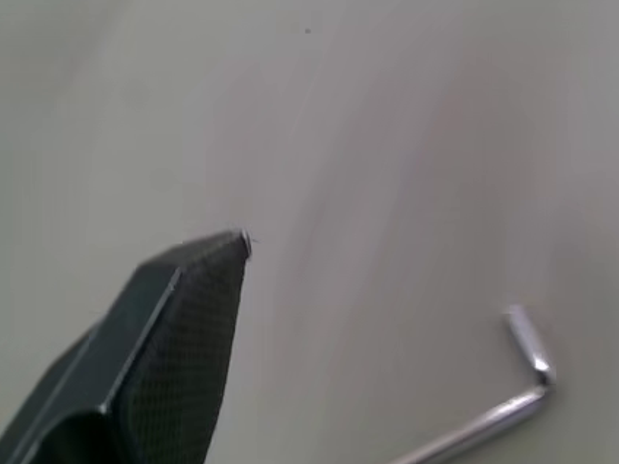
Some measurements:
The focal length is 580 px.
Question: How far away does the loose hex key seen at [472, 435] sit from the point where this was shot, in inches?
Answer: About 5.6 inches.

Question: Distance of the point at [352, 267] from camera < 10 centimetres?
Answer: No.

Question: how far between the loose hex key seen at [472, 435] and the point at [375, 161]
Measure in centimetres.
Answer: About 9.1 centimetres.

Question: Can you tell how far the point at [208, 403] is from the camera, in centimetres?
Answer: About 8.1 centimetres.

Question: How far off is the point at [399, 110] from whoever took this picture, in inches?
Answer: About 7.7 inches.

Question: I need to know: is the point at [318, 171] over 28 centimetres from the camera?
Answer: No.

